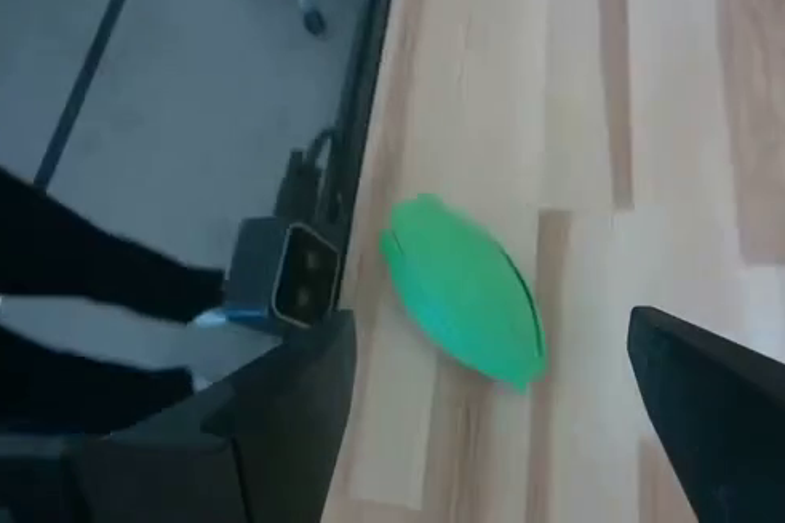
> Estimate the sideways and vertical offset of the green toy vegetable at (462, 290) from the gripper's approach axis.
left: 0.3 cm / down: 3.7 cm
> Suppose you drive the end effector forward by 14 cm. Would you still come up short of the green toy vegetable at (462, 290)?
no
